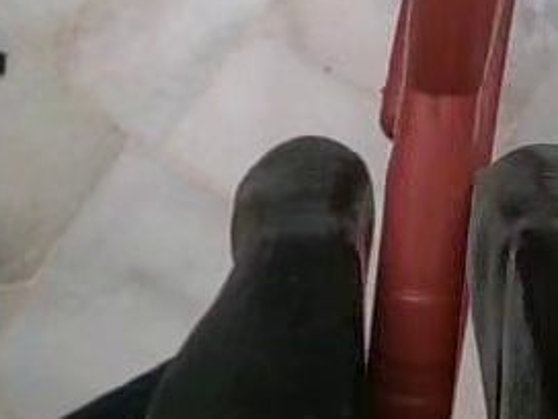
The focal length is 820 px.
[request] Which is more close to camera, the point at column 312, row 196 or the point at column 9, row 290?
[reply] Closer: the point at column 312, row 196
[request] Which has the lower depth value, the point at column 60, row 226 or the point at column 405, row 118?
[reply] That's the point at column 405, row 118.
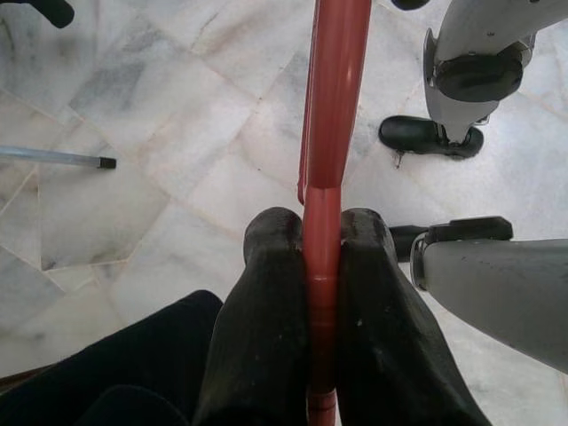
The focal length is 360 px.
[request] Which is more close to camera, the point at column 69, row 57 or the point at column 445, row 193?
[reply] Closer: the point at column 445, row 193
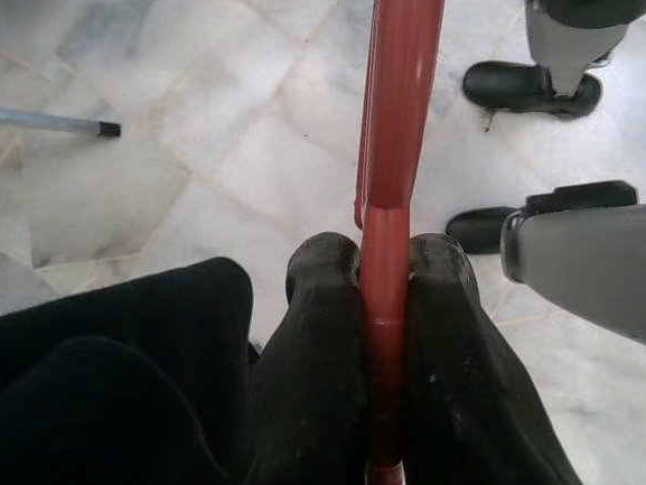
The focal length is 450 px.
[request] Which is more close to camera, the point at column 403, row 380 or the point at column 584, row 338?
[reply] Closer: the point at column 403, row 380
